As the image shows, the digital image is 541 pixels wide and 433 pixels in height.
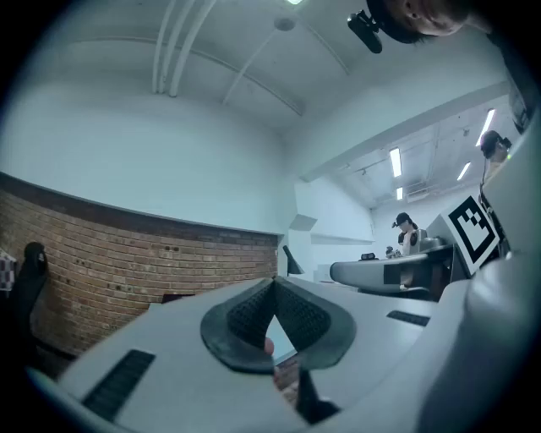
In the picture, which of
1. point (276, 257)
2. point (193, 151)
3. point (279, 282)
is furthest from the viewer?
point (276, 257)

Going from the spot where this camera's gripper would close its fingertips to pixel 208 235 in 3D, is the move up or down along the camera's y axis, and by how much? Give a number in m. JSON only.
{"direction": "down", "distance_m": 0.135}

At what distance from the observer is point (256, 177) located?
1390 millimetres

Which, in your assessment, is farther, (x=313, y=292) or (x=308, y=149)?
(x=308, y=149)

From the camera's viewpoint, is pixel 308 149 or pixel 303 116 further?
pixel 303 116

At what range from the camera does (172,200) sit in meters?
0.826

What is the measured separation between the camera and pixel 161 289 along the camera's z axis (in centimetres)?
70.4

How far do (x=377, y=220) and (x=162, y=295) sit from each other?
6229 millimetres

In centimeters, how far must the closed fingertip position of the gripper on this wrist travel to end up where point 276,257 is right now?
141.7

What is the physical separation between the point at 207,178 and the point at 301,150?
1.228 meters

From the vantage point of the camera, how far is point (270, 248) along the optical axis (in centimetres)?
143.4

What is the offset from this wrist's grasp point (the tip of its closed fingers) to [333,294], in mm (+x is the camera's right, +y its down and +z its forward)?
(28, -7, -48)

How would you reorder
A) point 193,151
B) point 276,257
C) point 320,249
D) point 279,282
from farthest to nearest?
1. point 320,249
2. point 276,257
3. point 193,151
4. point 279,282

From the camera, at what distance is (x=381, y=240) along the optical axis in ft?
13.136

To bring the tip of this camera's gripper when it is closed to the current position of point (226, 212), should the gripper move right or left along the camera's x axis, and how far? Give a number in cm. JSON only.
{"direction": "left", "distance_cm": 39.7}

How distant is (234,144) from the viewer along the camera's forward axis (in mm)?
1316

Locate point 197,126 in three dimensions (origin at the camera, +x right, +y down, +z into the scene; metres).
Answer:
(-0.767, -0.917, 1.071)

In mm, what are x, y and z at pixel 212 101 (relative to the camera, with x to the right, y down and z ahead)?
(-758, -1461, 1256)

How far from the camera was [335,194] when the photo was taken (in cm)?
267.4

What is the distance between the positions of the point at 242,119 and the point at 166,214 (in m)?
1.525

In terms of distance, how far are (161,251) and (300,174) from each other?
161.1 cm

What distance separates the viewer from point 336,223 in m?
2.340

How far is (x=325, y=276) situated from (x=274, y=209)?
1174 millimetres

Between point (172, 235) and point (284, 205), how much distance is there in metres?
1.169

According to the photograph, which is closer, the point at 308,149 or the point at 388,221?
the point at 308,149

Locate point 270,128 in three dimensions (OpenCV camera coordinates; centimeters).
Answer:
(-1.5, -136.1, 182.0)

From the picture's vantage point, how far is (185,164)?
3.079 ft
